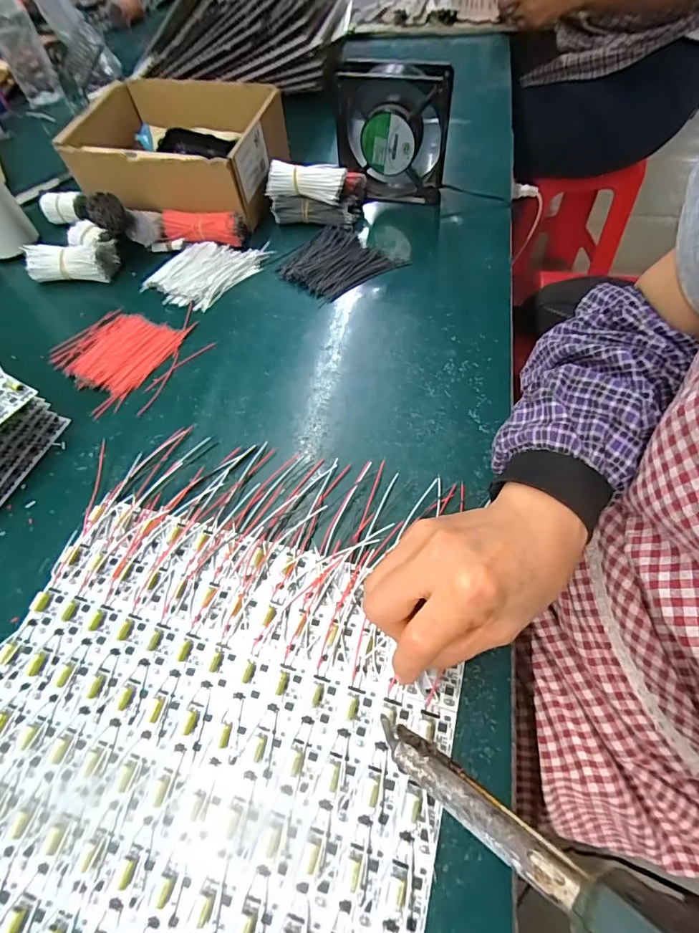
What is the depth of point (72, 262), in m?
0.48
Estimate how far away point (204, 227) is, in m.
0.49
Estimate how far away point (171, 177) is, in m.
0.51
